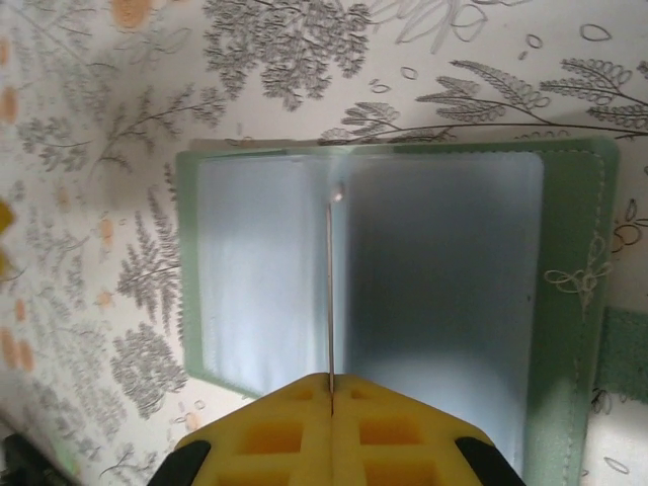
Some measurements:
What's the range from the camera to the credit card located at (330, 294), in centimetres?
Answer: 14 cm.
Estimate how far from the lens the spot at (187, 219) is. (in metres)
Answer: 0.19 m.
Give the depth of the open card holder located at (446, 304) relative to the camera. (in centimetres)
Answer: 12 cm.
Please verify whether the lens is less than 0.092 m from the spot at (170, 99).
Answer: No.
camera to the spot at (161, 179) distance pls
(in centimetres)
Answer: 20 cm.
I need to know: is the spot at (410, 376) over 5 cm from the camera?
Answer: Yes.
